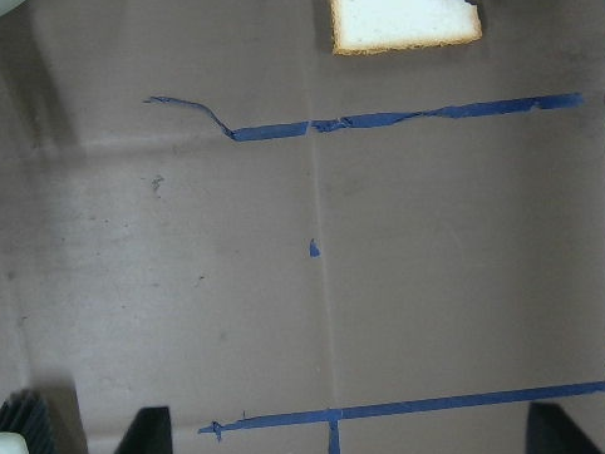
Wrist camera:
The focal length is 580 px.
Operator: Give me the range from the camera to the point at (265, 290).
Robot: 47.0 cm
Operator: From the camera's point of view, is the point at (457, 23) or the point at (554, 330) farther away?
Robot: the point at (554, 330)
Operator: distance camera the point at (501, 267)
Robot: 46.9 cm
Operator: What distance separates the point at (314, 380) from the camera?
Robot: 48.7 cm
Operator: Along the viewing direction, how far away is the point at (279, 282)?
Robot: 46.9 cm
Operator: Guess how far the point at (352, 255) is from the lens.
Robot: 46.5 cm
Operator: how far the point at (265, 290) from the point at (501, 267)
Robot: 19.0 cm
